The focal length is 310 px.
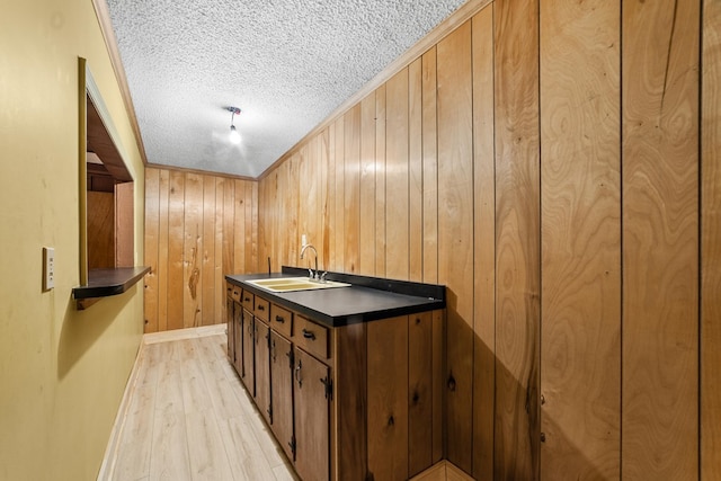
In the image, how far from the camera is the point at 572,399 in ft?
3.79

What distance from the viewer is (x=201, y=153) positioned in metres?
3.71

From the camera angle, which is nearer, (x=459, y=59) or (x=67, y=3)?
(x=67, y=3)

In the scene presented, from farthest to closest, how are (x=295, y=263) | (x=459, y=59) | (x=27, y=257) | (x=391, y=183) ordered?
(x=295, y=263) → (x=391, y=183) → (x=459, y=59) → (x=27, y=257)

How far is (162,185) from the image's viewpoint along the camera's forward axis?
4246 millimetres

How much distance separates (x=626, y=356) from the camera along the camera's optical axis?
40.4 inches

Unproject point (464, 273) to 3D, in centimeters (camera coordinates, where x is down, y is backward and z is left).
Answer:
(16, -155, -52)

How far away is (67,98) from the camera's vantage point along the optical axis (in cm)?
109

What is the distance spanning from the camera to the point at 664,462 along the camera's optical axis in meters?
0.95

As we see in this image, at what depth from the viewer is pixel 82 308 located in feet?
3.91

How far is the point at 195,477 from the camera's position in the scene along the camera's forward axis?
166 cm

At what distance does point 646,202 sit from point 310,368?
1.42 m

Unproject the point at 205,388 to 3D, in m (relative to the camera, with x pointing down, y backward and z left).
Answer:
(1.26, -2.67, 1.32)

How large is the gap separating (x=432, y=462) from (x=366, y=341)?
2.52ft

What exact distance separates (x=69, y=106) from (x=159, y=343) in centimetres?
360

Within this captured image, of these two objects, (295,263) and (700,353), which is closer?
(700,353)

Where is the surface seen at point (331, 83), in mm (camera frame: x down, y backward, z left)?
(-1100, -2199, 202)

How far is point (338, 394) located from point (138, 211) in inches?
117

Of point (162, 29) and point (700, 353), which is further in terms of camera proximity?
point (162, 29)

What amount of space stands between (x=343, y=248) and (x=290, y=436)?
1.33m

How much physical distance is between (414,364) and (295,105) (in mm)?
2118

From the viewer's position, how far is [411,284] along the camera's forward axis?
1.82 meters

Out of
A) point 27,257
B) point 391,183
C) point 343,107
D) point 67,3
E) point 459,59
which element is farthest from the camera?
point 343,107
